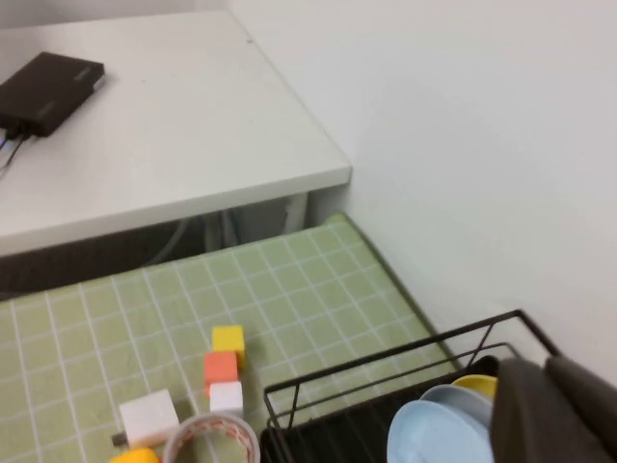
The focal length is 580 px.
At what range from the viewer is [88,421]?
578mm

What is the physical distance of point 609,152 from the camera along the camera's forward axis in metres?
0.462

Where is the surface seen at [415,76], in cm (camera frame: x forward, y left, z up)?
(66.4, -13.2, 18.6)

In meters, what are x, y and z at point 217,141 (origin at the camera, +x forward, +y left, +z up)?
(0.877, 0.126, 0.149)

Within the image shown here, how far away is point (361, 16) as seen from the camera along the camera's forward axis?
29.26 inches

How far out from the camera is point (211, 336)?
2.166 feet

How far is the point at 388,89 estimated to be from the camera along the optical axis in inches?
28.33

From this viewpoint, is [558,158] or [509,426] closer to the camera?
[509,426]

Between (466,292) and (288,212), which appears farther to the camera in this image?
(288,212)

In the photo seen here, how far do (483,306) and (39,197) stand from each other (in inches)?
22.52

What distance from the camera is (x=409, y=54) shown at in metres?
0.666

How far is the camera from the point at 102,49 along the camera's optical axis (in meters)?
1.037

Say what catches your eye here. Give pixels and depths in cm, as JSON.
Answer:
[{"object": "rack", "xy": [386, 372], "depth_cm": 65.7}, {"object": "plate", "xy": [435, 434], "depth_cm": 50.2}]

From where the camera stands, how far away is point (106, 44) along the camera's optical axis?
3.440 ft

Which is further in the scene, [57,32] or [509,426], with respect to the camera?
[57,32]

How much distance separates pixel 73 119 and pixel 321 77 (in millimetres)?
380

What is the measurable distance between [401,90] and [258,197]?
0.849 feet

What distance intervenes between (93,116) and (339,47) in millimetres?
391
